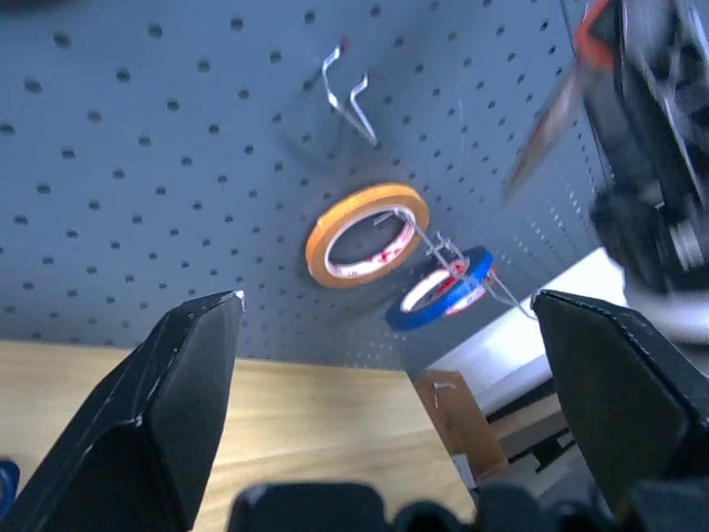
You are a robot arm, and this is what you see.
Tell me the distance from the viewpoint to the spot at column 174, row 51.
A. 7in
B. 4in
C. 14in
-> A.
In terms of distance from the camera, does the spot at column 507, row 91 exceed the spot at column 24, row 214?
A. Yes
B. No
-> A.
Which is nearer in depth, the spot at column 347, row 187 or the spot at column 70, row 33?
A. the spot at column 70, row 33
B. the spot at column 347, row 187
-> A.
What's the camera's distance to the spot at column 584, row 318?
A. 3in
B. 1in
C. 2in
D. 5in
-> A.
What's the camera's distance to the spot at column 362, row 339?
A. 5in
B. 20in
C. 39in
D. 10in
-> B.
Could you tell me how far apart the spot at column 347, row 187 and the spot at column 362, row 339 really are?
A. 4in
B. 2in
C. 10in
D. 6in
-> C.
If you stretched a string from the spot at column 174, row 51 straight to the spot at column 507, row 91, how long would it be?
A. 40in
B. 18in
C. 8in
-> C.
